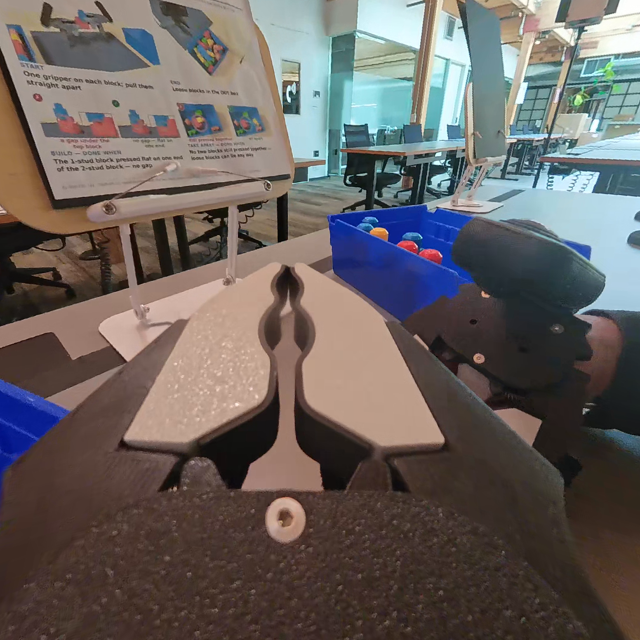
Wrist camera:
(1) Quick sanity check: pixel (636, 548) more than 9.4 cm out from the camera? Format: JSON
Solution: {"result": true}
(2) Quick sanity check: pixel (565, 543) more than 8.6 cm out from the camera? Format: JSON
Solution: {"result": false}
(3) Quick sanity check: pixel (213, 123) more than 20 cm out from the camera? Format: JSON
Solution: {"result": true}
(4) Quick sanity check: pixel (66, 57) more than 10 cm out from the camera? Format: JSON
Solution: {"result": true}
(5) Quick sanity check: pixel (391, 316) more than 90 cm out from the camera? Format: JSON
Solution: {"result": false}
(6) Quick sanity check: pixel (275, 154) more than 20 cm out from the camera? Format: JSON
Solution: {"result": true}
